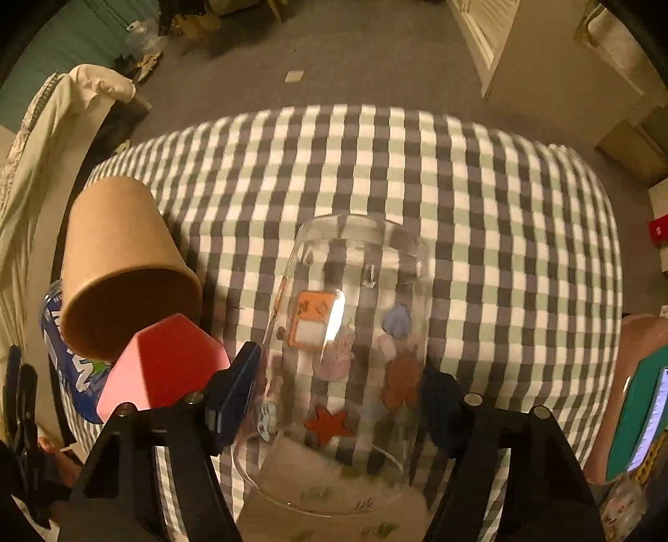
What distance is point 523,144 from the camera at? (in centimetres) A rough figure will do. 12 centimetres, roughly.
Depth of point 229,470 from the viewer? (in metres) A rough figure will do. Somewhere near 0.13 metres.
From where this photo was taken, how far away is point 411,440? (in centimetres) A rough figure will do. Somewhere near 9 centimetres.
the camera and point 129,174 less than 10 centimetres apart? No.
